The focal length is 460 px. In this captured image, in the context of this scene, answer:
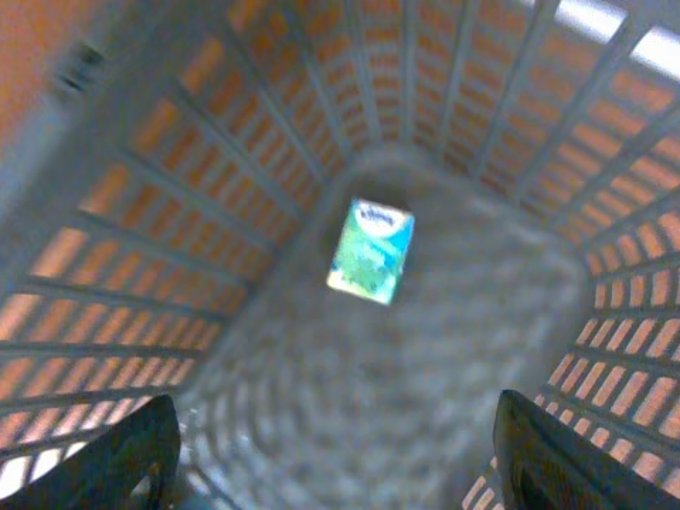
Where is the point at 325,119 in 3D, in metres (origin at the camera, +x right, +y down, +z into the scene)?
(-0.011, -0.097, 0.330)

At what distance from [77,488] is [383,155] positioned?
1.205 ft

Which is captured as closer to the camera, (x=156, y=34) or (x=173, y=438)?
(x=173, y=438)

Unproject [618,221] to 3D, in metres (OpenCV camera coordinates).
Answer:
(0.178, -0.021, 0.291)

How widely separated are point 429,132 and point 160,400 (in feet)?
1.034

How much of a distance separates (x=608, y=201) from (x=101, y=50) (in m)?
0.283

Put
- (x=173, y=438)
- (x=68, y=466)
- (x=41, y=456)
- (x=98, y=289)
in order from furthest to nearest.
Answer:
(x=41, y=456)
(x=98, y=289)
(x=173, y=438)
(x=68, y=466)

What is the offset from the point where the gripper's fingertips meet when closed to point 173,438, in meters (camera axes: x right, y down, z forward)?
(-0.033, 0.004, -0.001)

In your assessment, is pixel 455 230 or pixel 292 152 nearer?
pixel 292 152

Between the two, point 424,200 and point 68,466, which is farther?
point 424,200

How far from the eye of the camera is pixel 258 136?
280 mm

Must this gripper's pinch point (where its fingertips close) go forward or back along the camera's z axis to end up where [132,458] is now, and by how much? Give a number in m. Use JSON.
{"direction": "back", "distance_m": 0.021}

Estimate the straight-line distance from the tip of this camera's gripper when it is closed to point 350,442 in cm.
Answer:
30.0

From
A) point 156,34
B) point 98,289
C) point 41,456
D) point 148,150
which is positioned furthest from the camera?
point 41,456

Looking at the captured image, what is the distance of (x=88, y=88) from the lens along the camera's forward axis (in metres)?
0.178

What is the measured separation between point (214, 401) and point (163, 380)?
0.052 meters

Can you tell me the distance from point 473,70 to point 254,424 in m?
0.315

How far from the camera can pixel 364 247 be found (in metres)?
0.368

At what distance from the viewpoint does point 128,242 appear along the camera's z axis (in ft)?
0.793

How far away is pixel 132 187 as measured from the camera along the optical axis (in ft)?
0.729

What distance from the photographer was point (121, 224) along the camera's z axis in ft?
0.754

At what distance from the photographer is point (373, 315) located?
38.4cm

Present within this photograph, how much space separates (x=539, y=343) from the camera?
36.0 cm

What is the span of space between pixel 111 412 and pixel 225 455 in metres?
0.106

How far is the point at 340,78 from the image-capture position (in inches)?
11.87

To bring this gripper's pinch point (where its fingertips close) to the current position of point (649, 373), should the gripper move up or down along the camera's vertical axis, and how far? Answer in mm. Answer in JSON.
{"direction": "down", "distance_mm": 28}

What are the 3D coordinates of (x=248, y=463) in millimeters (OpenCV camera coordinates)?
(-76, 174, 381)
